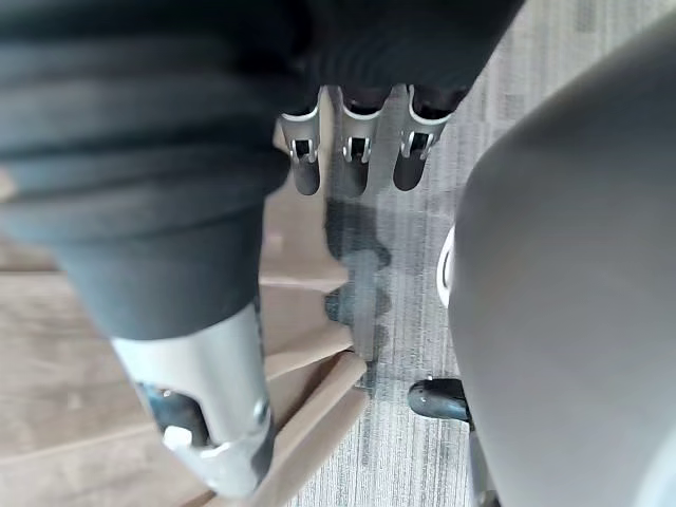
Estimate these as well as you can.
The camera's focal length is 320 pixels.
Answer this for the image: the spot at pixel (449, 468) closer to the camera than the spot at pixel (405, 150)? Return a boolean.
False
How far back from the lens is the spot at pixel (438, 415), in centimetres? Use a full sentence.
The camera sees the spot at pixel (438, 415) at a depth of 59.7 cm.
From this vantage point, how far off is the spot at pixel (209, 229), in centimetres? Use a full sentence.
The distance from the camera to the spot at pixel (209, 229) comes out to 5.6 cm.
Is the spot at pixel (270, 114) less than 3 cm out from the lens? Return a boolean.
False
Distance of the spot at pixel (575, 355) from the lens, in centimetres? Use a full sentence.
The camera depth at the spot at pixel (575, 355) is 9.2 cm.
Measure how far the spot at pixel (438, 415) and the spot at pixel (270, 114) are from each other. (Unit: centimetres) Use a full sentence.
Between the spot at pixel (438, 415) and the spot at pixel (270, 114), the distance is 66.0 cm.
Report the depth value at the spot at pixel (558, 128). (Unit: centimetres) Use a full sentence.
In this image, the depth of the spot at pixel (558, 128) is roughly 10.5 cm.
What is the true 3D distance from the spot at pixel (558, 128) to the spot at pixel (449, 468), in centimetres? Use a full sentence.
The Euclidean distance from the spot at pixel (558, 128) to the spot at pixel (449, 468) measures 73.1 cm.
